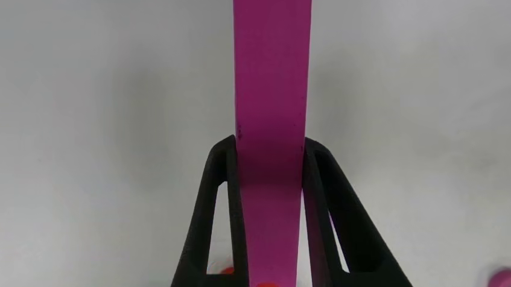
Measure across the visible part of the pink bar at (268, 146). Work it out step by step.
Actual size ≈ 2.0 cm
Edge pixels: (236, 146), (303, 146)
Apparent size = 303 − 236 = 67 px
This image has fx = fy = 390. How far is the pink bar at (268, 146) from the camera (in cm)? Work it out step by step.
Distance = focal length × actual size ÷ apparent size = 390 × 2.0 ÷ 67 = 11.6 cm
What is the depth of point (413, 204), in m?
0.189
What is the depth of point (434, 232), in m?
0.192
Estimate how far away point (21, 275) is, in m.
0.196
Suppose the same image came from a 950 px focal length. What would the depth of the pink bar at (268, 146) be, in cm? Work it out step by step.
Distance = focal length × actual size ÷ apparent size = 950 × 2.0 ÷ 67 = 28.4 cm
